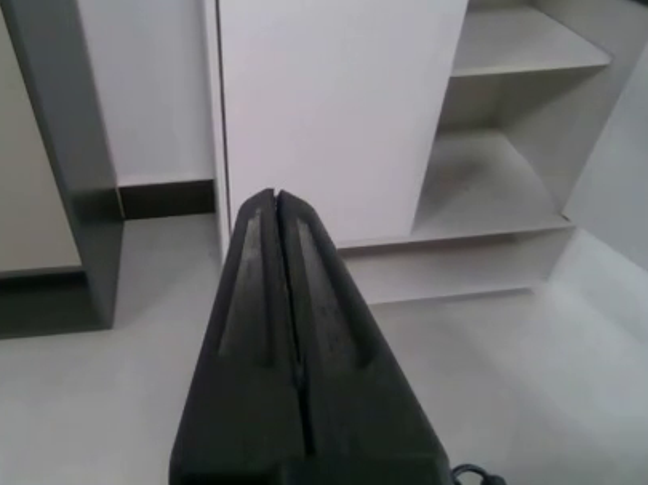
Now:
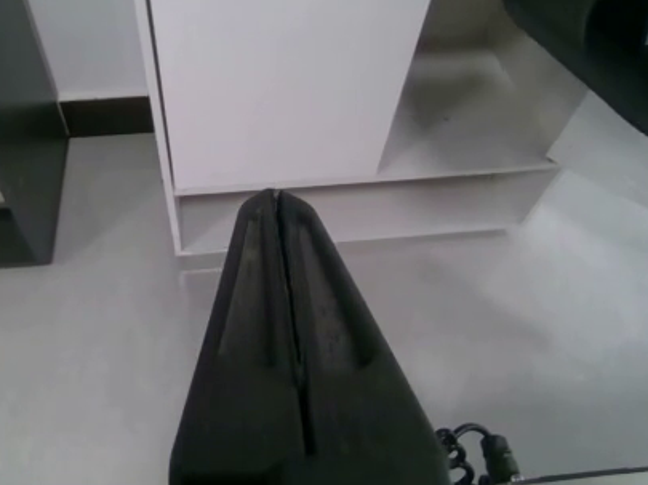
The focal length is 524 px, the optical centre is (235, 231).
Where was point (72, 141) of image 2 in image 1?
[127, 223]
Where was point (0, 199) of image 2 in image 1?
[78, 262]
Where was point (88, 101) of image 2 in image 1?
[144, 186]
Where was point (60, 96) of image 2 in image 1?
[119, 182]
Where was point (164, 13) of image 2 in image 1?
[232, 97]
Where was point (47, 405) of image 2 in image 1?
[113, 456]
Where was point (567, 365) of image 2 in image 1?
[610, 412]
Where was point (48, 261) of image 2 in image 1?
[110, 326]
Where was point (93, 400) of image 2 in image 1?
[156, 451]
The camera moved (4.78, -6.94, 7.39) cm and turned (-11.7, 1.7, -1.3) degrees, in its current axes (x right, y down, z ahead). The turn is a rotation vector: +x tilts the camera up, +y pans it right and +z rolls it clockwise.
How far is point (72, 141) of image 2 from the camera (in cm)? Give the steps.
In image 1: (127, 223)
Lens distortion: small
Without the rotation = (127, 223) rotated by (11.7, -1.7, 1.3) degrees = (109, 111)
Disparity in x = 109 - 72 = 37 px
Pixels from centre = 109 - 235 = -126 px
Depth = (focal length × move right - pixels from centre × move ahead) / disparity = (524 × 4.78 - (-126) × 7.39) / 37 = (2504.72 - (-931.14)) / 37 = 3435.86 / 37 = 92.9 cm
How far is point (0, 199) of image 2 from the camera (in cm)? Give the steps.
In image 1: (78, 262)
Lens distortion: small
Without the rotation = (78, 262) rotated by (11.7, -1.7, 1.3) degrees = (60, 150)
Disparity in x = 60 - 0 = 60 px
Pixels from centre = 60 - 235 = -175 px
Depth = (focal length × move right - pixels from centre × move ahead) / disparity = (524 × 4.78 - (-175) × 7.39) / 60 = (2504.72 - (-1293.25)) / 60 = 3797.97 / 60 = 63.3 cm
